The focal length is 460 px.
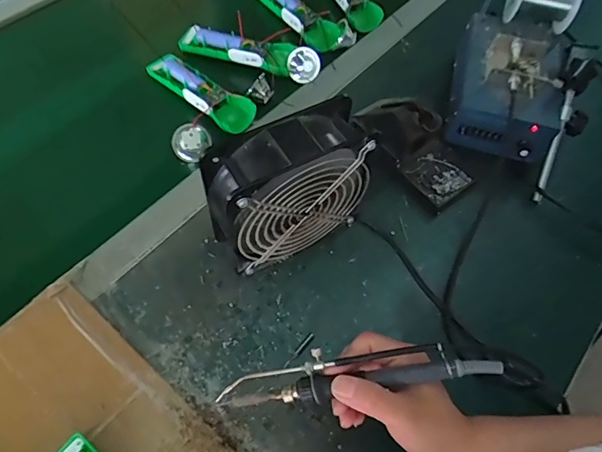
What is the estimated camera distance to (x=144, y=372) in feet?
1.325

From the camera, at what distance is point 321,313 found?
0.443 m

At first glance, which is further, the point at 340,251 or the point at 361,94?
the point at 361,94

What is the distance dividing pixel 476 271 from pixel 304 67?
0.330 m

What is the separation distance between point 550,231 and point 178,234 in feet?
1.260

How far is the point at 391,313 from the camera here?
44.1cm

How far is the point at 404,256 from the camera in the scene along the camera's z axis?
0.475 meters

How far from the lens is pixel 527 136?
468 mm

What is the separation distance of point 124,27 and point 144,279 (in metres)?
0.427

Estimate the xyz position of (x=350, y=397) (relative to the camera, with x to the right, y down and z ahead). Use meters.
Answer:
(0.034, 0.119, 0.318)

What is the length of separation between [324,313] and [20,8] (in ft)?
1.961

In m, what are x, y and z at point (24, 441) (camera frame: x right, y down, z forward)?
(-0.225, 0.175, 0.374)

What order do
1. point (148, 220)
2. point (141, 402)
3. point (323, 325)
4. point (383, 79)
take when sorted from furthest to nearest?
point (383, 79) → point (148, 220) → point (323, 325) → point (141, 402)

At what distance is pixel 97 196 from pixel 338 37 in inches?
18.21

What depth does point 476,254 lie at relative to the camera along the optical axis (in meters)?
0.471

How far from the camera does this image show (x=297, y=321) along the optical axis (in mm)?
440

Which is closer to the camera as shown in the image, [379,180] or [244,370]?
[244,370]

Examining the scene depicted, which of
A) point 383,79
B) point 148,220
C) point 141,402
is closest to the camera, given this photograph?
point 141,402

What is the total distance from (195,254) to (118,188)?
0.363m

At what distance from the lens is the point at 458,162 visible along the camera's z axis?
0.514m

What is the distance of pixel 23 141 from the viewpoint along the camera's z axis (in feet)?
2.284

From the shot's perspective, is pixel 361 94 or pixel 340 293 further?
pixel 361 94

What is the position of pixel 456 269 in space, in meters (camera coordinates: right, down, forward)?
(0.157, 0.044, 0.464)
